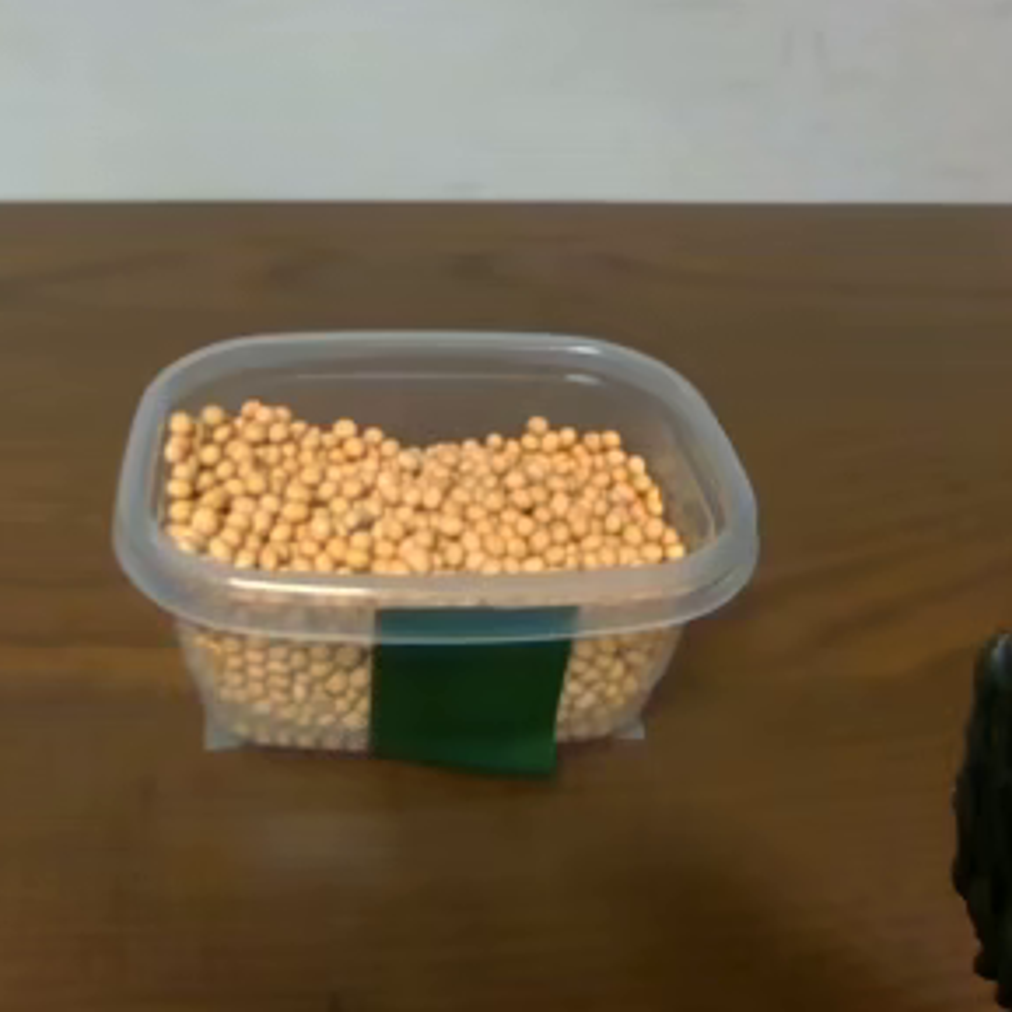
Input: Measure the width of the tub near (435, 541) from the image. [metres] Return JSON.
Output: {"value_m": 0.149}
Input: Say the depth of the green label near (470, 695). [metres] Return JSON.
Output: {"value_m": 0.272}
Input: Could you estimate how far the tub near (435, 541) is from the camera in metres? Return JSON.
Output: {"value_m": 0.295}
